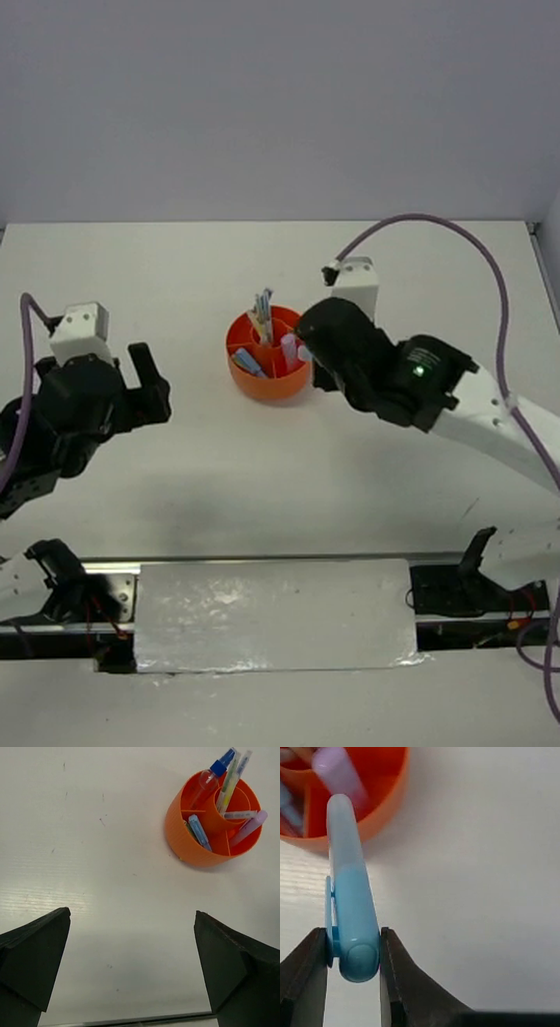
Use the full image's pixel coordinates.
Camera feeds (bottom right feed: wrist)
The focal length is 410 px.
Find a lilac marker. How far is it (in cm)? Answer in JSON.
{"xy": [336, 770], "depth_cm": 26.0}
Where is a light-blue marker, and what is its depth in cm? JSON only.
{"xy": [353, 884], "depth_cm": 15.8}
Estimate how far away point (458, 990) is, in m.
0.376
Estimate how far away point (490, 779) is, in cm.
38.7
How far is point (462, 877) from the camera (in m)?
0.383
